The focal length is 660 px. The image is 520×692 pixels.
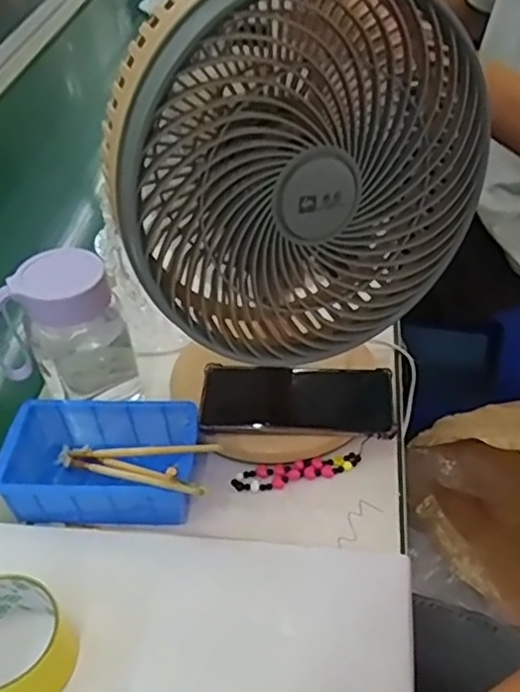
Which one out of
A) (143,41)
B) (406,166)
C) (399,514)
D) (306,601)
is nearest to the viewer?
(143,41)

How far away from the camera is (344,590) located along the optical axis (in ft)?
1.512

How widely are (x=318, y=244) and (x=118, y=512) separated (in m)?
0.253

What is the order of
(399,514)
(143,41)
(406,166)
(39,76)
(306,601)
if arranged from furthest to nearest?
1. (39,76)
2. (399,514)
3. (306,601)
4. (406,166)
5. (143,41)

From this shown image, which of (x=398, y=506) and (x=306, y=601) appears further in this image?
(x=398, y=506)

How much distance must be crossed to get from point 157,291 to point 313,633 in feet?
0.846

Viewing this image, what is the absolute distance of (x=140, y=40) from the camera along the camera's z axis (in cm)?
37.6

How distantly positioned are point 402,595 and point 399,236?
25.3cm

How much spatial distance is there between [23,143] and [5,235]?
17.7 cm

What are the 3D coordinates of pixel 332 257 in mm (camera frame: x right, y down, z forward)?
(48, -53, 438)

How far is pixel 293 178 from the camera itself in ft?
1.305

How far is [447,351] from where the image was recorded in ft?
6.207

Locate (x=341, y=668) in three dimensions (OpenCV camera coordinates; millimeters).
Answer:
(58, 228, 429)

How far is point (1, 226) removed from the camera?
109.0 cm

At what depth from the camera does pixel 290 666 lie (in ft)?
1.402

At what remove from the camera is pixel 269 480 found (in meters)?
0.538

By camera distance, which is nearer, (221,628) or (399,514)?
(221,628)

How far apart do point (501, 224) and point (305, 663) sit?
0.858 m

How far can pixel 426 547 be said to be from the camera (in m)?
1.039

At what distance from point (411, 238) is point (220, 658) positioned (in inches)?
12.34

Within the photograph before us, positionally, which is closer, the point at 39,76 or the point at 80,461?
the point at 80,461

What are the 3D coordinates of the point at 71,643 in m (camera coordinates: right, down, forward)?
(-0.133, 0.211, 0.441)

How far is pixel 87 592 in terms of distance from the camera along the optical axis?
0.466 meters
